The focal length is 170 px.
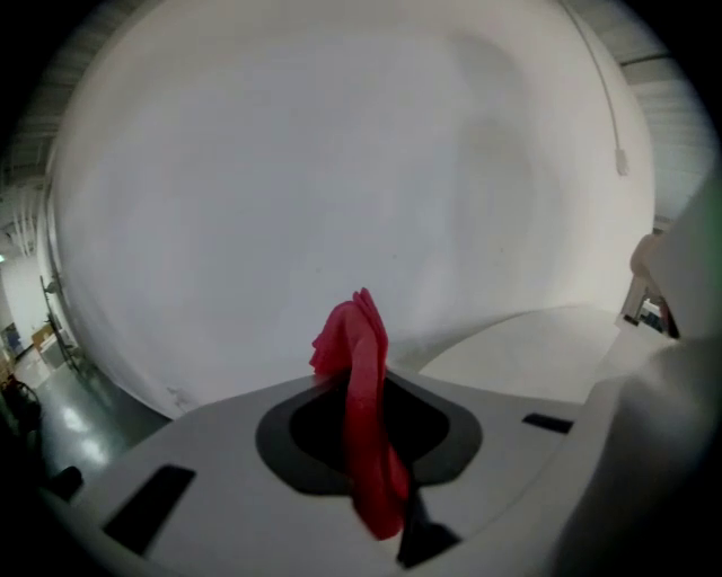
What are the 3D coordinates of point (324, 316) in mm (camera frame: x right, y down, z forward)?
(-67, 49, 293)

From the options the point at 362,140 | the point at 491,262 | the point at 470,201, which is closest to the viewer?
the point at 362,140

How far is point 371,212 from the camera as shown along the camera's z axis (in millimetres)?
236

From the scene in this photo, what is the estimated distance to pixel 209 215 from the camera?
22.0 cm

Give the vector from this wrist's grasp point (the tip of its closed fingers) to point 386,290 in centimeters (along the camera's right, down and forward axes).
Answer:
(3.2, -5.0, 17.1)

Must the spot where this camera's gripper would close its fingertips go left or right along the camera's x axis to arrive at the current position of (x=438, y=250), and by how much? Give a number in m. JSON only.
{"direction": "right", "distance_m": 0.116}

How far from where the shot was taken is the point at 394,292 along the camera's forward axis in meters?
0.283

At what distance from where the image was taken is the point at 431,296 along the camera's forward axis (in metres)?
0.289

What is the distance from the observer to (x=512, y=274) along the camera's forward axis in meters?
0.281

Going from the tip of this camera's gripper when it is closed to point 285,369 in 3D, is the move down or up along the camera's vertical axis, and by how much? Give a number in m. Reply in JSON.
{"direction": "down", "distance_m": 0.125}

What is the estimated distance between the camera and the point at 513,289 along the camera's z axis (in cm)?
29.3

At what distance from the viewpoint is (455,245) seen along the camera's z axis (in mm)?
258

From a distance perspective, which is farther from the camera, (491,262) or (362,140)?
(491,262)

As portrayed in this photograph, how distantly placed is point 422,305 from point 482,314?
143 millimetres

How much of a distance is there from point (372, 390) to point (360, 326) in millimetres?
37

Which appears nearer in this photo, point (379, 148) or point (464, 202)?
point (379, 148)

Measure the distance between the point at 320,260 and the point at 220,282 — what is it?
20.1 cm

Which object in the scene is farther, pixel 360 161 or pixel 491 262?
pixel 491 262

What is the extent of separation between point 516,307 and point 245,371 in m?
0.651

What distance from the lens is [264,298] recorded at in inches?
10.91

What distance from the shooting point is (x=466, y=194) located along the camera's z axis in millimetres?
228

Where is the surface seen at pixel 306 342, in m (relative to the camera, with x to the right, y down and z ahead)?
(-0.108, 0.104, 0.311)

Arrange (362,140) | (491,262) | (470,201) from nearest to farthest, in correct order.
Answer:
(362,140) → (470,201) → (491,262)

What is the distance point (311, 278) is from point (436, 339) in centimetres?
26.5

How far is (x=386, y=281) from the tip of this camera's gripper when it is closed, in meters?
0.181

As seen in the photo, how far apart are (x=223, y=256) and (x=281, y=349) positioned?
0.210m

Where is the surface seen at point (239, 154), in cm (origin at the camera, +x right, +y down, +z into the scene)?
(-19.1, -20.9, 19.0)
